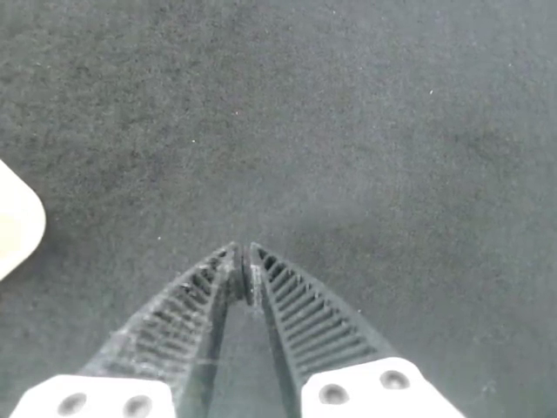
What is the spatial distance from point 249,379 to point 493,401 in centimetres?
10.8

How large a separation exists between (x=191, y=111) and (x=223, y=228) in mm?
54

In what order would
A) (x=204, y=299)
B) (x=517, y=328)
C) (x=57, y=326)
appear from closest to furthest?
(x=204, y=299) → (x=57, y=326) → (x=517, y=328)

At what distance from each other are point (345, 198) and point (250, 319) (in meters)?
0.067

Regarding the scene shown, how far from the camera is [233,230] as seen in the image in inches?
6.69

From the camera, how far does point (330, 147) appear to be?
182 millimetres

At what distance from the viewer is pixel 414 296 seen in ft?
0.579

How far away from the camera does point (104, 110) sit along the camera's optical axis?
0.171 meters

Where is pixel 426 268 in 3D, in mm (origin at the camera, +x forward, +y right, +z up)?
(179, 69, -30)

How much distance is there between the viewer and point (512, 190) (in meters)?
0.192

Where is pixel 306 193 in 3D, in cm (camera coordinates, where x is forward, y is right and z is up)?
(17.7, 1.5, 0.4)

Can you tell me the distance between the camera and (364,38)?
0.195 meters

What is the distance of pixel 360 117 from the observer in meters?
0.187

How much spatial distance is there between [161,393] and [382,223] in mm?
128

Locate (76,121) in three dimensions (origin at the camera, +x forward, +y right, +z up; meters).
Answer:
(0.169, -0.084, 0.035)

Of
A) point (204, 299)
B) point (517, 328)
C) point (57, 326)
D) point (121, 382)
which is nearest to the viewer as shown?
point (121, 382)

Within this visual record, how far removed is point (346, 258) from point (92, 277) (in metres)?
0.106

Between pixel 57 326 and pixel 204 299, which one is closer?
pixel 204 299

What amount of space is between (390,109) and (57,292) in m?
0.166

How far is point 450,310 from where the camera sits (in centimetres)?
17.8

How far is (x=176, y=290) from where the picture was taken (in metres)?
0.108

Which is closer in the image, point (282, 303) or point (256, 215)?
point (282, 303)
